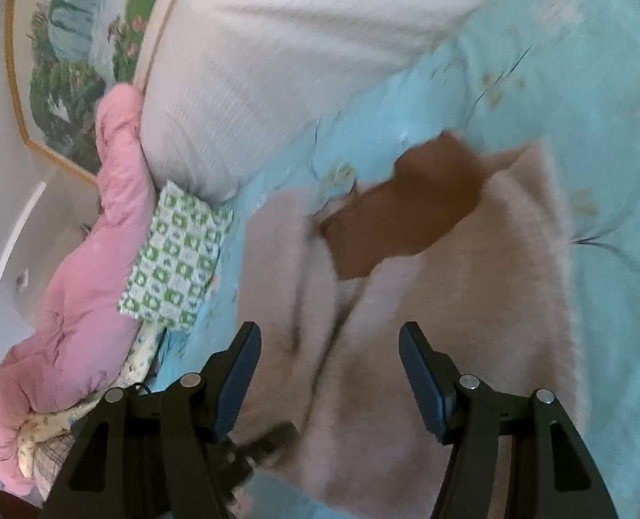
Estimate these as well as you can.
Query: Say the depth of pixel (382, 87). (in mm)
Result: 360
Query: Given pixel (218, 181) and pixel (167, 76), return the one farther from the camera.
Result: pixel (218, 181)
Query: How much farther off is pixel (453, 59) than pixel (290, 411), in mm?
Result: 79
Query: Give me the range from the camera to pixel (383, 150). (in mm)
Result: 323
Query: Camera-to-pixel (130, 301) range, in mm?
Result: 549
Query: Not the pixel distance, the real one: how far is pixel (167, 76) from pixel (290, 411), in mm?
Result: 599
